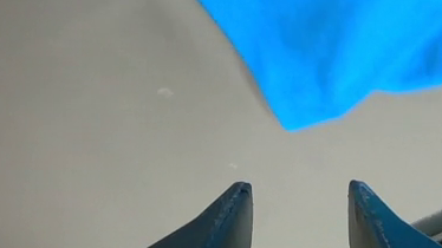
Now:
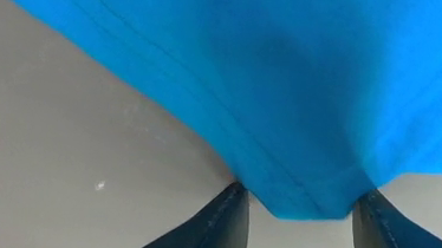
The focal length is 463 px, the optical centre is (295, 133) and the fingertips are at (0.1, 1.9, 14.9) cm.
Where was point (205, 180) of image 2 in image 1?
[240, 93]
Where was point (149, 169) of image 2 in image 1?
[203, 82]
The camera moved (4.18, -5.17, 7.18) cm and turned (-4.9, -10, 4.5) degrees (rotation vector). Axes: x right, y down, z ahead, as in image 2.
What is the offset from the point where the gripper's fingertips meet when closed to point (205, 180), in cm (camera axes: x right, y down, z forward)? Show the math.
In image 1: (240, 93)
Lens distortion: small
Corrected for the turn = (240, 93) rotated by (4.9, 10, -4.5) degrees = (316, 54)
Shift in y = 54 − 180 = -126 px
Pixels from centre = 54 − 133 = -79 px
Depth = (focal length × move down − pixels from centre × move ahead) ÷ shift = (463 × (-5.17) − (-79) × 7.18) ÷ (-126) = (-2393.71 − (-567.22)) ÷ (-126) = -1826.49 ÷ (-126) = 14.5 cm
Right of the camera = (x − centre x) × depth ÷ focal length = (205 − 295) × 14.5 ÷ 463 = -2.8 cm
Down from the camera = (y − centre y) × depth ÷ focal length = (180 − 133) × 14.5 ÷ 463 = 1.5 cm
Offset = (right, down, depth) − fingertips = (-2.8, 1.5, 14.5) − (0.1, 1.9, 14.9) = (-2.9, -0.4, -0.4) cm
Between the fingers? maybe
